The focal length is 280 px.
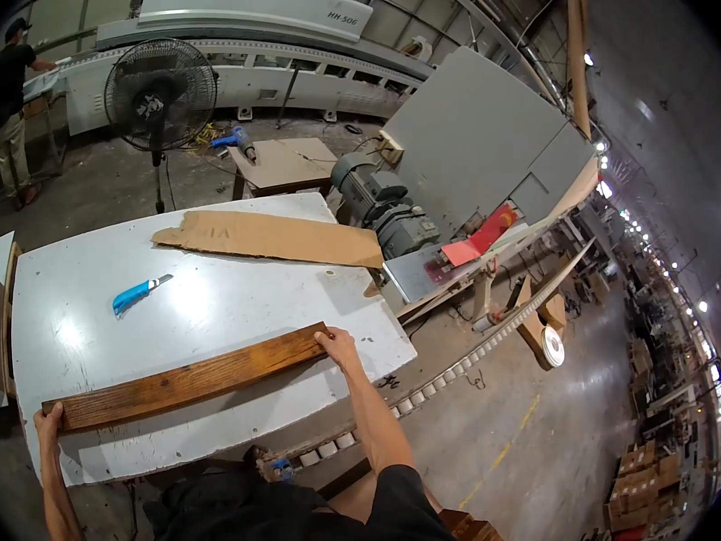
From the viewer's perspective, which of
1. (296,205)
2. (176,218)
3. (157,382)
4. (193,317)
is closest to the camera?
(157,382)

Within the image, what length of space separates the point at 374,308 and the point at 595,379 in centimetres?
437.9

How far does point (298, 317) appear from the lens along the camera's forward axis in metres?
0.725

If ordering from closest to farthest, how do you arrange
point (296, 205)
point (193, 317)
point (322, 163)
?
1. point (193, 317)
2. point (296, 205)
3. point (322, 163)

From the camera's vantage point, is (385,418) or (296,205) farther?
(296,205)

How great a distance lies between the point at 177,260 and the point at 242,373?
1.230 ft

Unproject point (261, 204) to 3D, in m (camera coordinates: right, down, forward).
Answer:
(-0.337, -0.225, 0.894)

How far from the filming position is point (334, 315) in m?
0.775

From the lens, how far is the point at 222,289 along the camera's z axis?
2.189ft

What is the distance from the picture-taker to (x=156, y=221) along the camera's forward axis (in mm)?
684

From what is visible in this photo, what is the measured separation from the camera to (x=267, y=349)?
578mm

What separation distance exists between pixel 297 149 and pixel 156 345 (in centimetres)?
125.0

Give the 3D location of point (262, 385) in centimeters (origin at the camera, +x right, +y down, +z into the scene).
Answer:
(-22.7, 26.9, 58.7)

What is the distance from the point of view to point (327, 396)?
2.085ft

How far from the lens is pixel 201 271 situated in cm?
67.1

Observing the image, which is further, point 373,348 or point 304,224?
point 304,224

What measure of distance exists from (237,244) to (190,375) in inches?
15.75

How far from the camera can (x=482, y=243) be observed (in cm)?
103.3

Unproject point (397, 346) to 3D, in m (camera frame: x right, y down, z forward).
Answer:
(0.112, 0.228, 0.811)

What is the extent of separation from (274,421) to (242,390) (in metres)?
0.099

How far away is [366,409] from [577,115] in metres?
2.664

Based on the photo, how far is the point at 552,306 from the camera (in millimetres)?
2793
